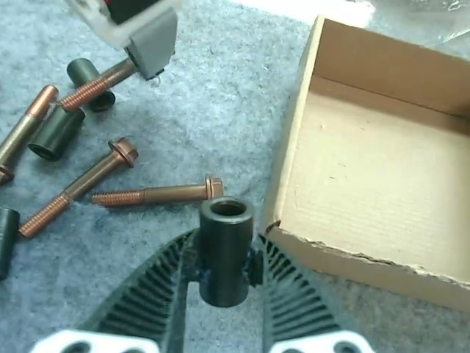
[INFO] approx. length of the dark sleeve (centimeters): 3.9
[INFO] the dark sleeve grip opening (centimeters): 1.9
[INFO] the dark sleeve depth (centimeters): 10.6
